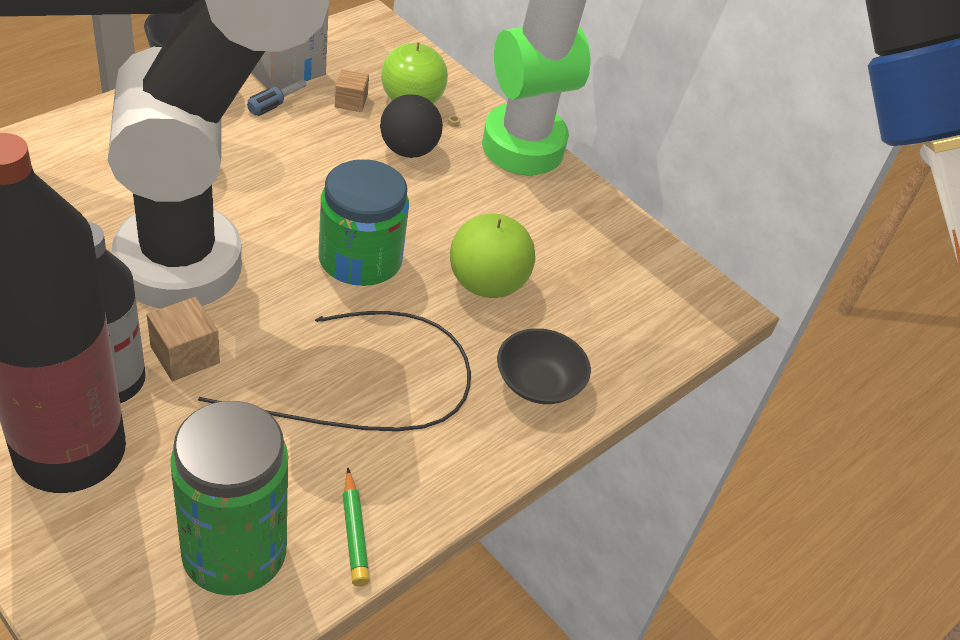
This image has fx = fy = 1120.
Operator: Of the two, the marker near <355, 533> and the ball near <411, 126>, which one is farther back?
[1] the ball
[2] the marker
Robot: 1
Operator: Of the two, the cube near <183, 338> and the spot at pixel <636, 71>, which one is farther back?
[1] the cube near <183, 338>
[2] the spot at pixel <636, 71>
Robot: 2
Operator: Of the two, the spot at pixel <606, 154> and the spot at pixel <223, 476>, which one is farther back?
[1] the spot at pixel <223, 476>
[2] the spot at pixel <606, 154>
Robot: 2
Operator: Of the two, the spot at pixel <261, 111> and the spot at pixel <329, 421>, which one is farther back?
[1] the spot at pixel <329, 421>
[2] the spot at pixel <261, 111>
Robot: 2
